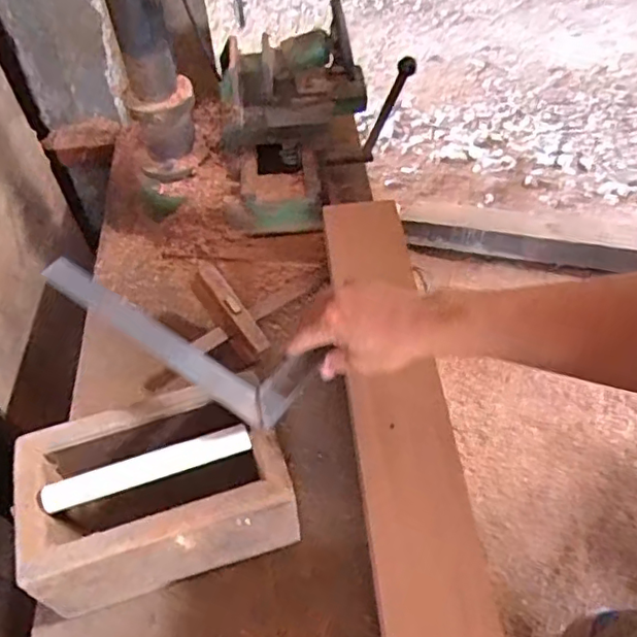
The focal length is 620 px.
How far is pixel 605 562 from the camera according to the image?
1.364 m

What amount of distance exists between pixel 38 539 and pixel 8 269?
0.529 meters

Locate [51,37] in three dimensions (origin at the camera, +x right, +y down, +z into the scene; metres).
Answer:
(-0.437, -0.459, 1.019)

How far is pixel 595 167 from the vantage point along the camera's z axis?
2273mm

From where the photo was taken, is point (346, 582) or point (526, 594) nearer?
point (346, 582)

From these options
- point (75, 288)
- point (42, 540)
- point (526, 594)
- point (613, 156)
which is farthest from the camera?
point (613, 156)

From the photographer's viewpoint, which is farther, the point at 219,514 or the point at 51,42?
the point at 51,42

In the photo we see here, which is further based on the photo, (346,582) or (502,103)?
(502,103)

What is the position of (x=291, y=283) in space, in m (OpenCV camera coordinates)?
(-0.038, -0.048, 0.868)

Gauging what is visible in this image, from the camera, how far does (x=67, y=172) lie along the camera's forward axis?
1.211 m

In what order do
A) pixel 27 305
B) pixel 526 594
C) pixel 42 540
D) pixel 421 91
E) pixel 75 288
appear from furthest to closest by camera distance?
pixel 421 91, pixel 526 594, pixel 27 305, pixel 75 288, pixel 42 540

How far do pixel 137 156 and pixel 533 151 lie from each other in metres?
1.795

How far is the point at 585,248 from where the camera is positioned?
1788 millimetres

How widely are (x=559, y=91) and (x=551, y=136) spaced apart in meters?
0.341

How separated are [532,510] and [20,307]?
3.829 ft

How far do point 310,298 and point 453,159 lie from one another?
1.614 m

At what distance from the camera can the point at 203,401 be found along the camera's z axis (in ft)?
2.080

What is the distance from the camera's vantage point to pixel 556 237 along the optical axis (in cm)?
180.3

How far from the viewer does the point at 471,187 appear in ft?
7.165

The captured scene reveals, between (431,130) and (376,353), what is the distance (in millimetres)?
2048

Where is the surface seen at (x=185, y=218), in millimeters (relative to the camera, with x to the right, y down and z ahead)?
(-198, -149, 926)

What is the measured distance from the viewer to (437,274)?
6.347ft

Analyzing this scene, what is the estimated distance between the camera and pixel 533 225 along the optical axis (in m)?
1.874
